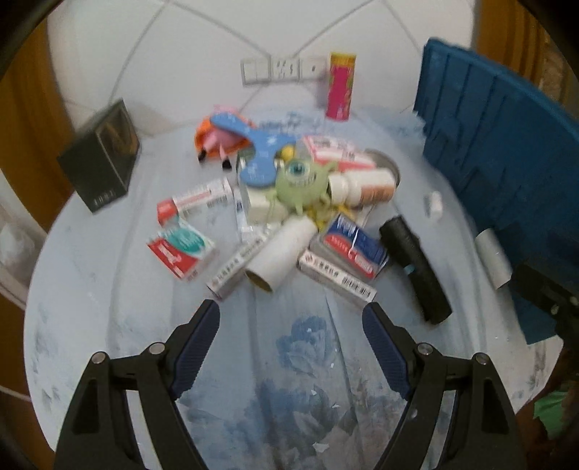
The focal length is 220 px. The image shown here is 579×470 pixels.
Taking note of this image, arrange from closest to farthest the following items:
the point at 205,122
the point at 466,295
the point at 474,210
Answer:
the point at 466,295 < the point at 474,210 < the point at 205,122

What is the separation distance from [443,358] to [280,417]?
7.71 inches

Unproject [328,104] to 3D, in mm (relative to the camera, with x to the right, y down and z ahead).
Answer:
(112, -391, 525)

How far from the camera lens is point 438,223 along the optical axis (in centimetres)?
32.6

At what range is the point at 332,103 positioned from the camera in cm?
51.2

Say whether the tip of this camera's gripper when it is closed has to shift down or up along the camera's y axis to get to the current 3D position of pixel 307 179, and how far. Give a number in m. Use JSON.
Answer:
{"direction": "up", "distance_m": 0.111}

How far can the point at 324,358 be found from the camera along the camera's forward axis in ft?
0.72

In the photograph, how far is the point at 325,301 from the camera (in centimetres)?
25.9

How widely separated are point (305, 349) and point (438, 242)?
266 mm

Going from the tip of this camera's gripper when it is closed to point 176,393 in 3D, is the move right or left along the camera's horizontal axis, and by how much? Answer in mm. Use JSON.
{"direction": "left", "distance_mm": 39}

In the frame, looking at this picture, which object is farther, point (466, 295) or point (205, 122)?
point (205, 122)

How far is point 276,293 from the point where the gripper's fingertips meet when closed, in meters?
0.14

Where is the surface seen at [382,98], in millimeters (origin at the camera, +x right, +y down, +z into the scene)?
(327, -505, 597)

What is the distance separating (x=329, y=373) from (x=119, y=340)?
281 mm

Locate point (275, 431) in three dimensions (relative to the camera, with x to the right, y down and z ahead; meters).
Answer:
(-0.013, 0.197, 0.172)

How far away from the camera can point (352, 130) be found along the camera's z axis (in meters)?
0.51

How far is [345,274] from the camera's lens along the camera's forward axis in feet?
0.81

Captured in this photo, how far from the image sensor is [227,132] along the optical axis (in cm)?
39.4

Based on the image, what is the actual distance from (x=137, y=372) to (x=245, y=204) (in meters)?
0.27

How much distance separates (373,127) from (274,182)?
1.429 ft

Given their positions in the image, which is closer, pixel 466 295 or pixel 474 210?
pixel 466 295

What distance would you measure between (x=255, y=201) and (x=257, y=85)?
48.3cm

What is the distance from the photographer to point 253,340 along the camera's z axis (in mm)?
234

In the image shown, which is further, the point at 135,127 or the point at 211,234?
the point at 135,127

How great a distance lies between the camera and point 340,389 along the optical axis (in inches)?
7.79

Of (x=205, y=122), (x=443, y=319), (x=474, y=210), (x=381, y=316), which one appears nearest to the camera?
(x=381, y=316)

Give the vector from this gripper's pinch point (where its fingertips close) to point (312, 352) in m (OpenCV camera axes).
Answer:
(0.027, 0.085, 0.095)
